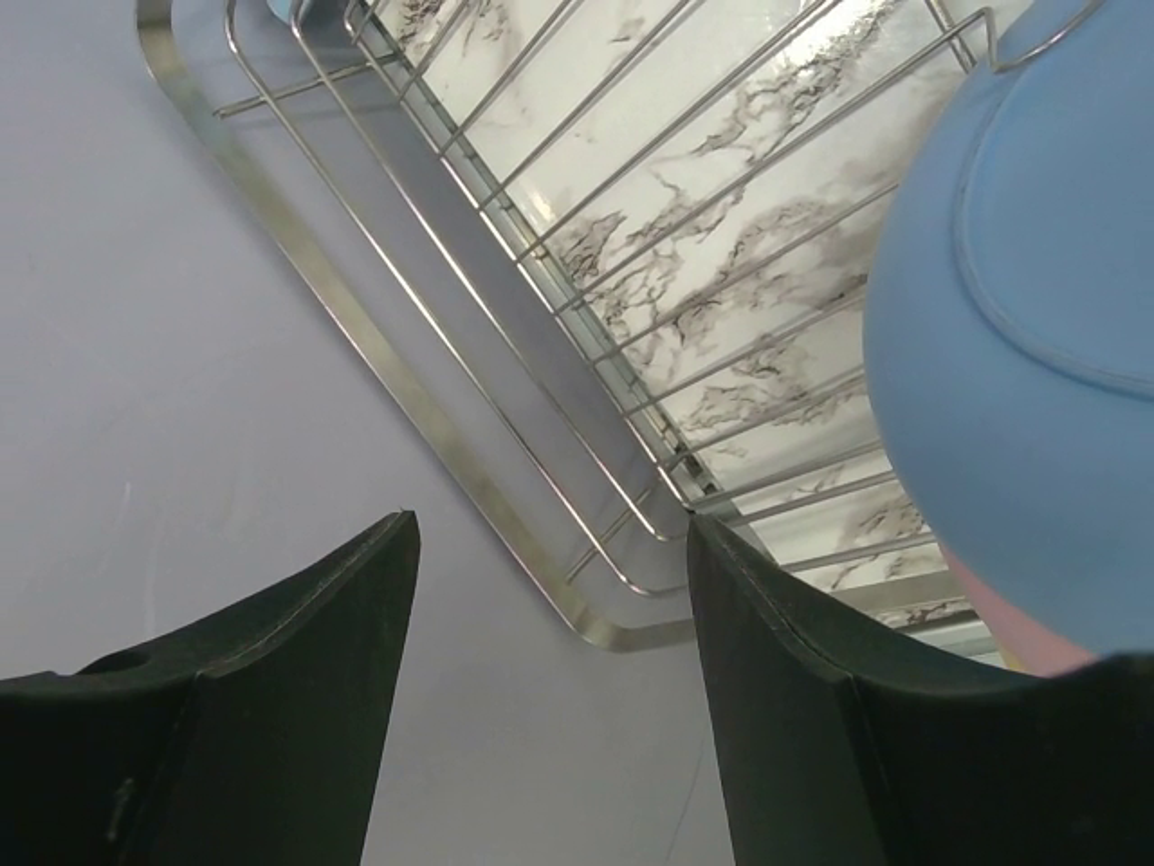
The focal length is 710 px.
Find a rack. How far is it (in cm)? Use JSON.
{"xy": [626, 424], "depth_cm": 34.8}
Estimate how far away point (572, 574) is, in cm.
31.7
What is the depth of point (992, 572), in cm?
15.2
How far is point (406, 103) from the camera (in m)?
0.317
